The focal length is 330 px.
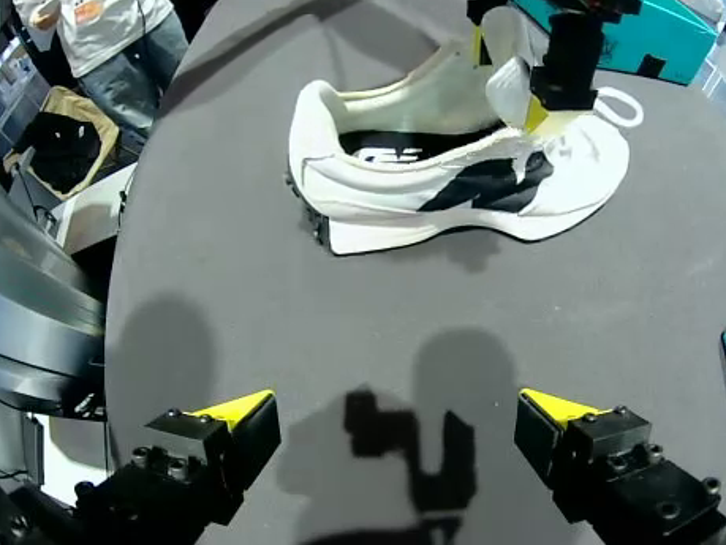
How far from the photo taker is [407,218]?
0.239 metres

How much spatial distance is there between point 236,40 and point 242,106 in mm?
227

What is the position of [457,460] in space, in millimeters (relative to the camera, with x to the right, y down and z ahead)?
(62, 129, 197)

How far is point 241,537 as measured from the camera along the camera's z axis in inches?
7.39

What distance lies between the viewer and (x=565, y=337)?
21.7 centimetres

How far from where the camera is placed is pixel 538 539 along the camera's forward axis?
0.160 metres

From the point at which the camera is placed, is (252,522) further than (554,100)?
Yes

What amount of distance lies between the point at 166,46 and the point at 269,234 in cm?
86.8

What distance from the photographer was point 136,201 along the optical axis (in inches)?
12.88

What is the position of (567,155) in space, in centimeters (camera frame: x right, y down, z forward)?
(15.7, -9.3, 21.5)

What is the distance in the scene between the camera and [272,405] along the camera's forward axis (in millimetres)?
106

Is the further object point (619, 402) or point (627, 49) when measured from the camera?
point (627, 49)

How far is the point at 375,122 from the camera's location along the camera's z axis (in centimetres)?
23.5

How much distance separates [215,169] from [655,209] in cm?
46.5

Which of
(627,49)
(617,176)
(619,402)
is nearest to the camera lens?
(619,402)

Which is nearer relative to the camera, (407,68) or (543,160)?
(543,160)

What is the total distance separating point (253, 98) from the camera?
363 mm

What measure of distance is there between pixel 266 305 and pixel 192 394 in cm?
9.9

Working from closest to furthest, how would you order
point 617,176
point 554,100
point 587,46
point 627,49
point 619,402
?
point 587,46, point 554,100, point 619,402, point 617,176, point 627,49

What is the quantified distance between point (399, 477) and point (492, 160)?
0.719ft

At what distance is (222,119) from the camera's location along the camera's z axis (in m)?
0.356

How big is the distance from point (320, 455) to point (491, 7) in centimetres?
32.3

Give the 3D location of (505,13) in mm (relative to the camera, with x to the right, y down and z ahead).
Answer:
(79, -155, 141)
